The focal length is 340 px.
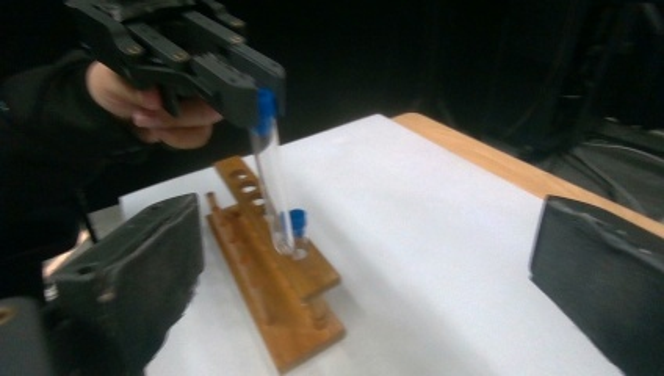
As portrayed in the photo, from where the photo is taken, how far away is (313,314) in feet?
0.97

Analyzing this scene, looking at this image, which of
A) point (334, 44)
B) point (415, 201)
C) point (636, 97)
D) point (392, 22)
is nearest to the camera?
point (415, 201)

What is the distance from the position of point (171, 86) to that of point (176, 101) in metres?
0.02

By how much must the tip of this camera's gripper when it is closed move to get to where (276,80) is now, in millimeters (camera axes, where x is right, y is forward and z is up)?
(-36, 56, 60)

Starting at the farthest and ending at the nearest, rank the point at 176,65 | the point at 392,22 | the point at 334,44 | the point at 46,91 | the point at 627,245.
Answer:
the point at 392,22, the point at 334,44, the point at 46,91, the point at 176,65, the point at 627,245

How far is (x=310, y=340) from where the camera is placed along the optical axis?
30.1 cm

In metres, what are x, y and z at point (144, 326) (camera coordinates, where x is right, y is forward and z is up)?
(-0.037, 0.068, -0.028)

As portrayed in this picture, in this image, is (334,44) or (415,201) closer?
(415,201)

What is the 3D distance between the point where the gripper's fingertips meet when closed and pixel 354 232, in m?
0.33

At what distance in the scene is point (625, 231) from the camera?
66 millimetres

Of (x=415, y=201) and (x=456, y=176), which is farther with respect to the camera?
(x=456, y=176)

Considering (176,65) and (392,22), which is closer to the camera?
(176,65)

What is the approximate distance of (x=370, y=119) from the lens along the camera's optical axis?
2.293ft

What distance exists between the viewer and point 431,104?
5.597 feet

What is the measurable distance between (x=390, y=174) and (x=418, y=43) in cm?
128.1

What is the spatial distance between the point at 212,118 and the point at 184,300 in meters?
0.18

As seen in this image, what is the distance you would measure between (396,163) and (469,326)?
29.3cm

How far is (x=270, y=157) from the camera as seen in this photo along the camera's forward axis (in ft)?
0.60

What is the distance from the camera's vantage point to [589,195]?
1.604ft

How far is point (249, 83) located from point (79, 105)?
19.0cm

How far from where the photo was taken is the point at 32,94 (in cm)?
26.4

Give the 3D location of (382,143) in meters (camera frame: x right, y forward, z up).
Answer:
(0.093, 0.614, 0.079)

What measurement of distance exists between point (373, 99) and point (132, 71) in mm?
1524

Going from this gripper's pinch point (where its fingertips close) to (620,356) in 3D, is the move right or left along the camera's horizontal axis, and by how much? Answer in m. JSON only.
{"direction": "right", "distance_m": 0.046}

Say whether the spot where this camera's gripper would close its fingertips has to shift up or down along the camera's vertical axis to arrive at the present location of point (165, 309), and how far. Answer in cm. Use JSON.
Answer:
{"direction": "down", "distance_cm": 2.0}

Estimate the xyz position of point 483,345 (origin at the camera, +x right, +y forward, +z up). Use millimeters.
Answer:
(136, 302, -141)

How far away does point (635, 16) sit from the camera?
3.811 ft
